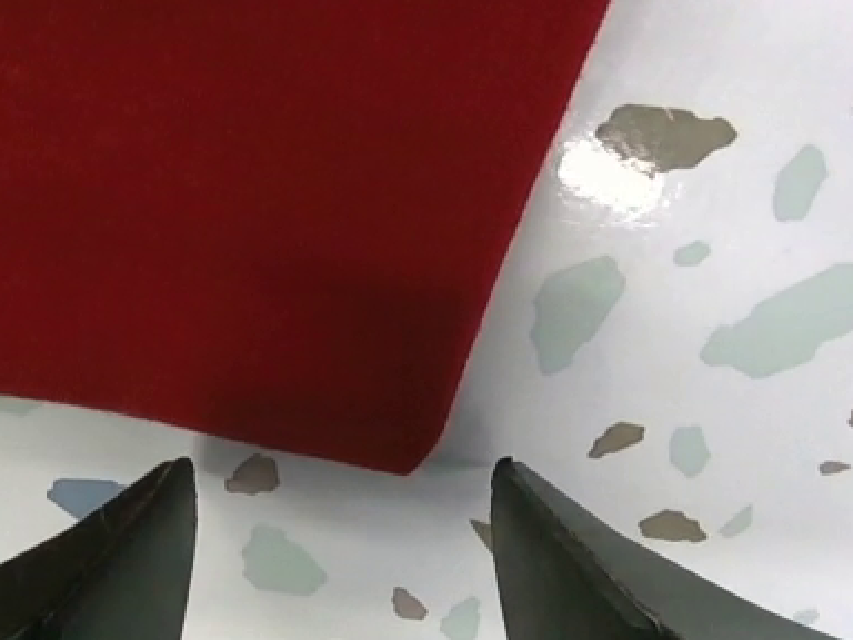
- the red cloth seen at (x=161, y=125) L/R of the fingertips: Left.
- the red cloth depth from viewpoint: 11 centimeters.
